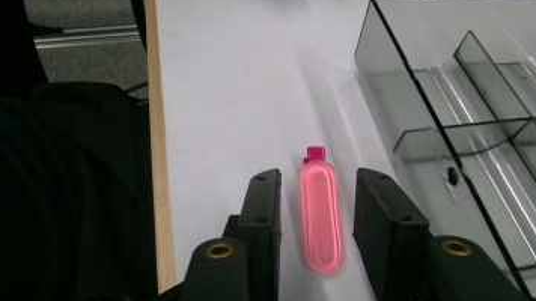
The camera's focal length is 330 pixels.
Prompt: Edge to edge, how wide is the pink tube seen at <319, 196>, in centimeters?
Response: 1.4 cm.

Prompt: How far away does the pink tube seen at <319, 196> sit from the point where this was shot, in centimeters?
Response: 13.2 cm.

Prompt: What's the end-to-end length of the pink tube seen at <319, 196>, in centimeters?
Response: 5.2 cm.

